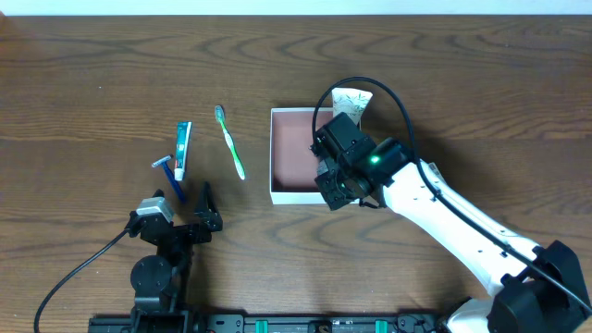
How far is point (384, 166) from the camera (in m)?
0.544
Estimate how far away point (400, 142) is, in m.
0.561
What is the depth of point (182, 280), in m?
0.673
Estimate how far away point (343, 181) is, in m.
0.675
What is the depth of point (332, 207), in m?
0.714
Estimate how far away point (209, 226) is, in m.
0.724
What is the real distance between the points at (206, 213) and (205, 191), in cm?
5.1
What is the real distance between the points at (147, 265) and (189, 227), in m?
0.106
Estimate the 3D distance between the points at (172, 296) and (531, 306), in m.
0.478
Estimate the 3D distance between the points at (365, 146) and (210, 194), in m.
0.297
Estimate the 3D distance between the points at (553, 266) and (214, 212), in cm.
51.2
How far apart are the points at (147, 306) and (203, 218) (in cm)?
16.6
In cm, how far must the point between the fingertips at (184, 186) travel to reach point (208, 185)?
5.0
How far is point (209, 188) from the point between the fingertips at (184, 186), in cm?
5.2
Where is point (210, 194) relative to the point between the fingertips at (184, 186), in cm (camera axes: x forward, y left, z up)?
-1.9, -5.1, -1.4
